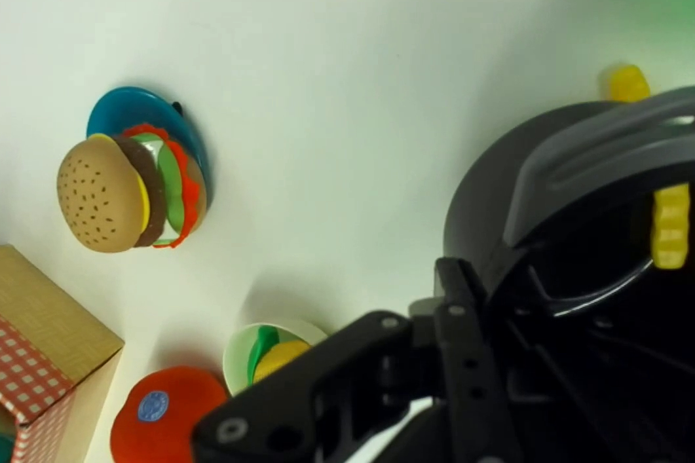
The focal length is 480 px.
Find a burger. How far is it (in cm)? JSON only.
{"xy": [130, 182], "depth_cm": 25.4}
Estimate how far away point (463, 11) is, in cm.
22.0
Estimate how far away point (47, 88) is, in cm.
33.8
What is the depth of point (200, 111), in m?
0.29
